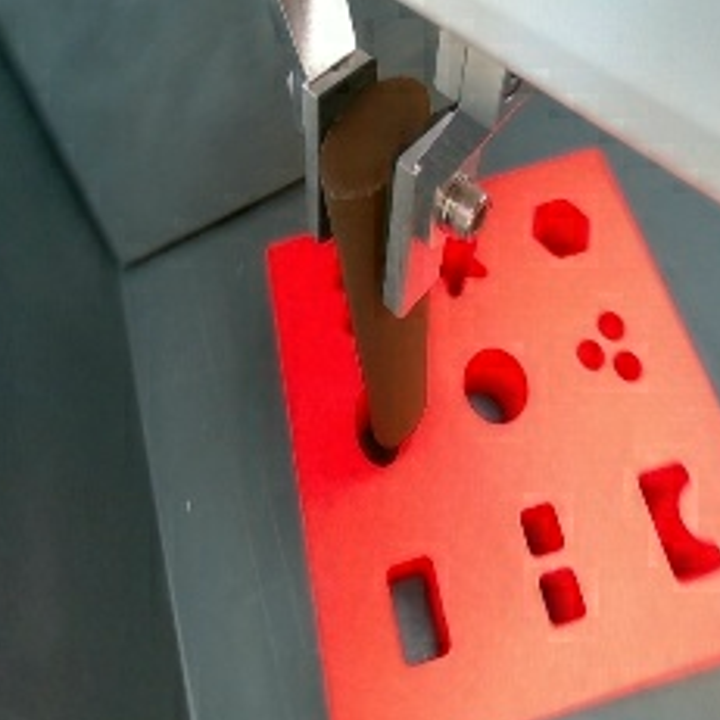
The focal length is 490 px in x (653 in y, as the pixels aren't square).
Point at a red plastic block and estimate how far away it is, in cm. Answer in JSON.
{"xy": [568, 388], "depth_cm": 27.2}
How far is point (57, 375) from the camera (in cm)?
28.3
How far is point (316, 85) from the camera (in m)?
0.122
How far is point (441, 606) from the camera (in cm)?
24.2
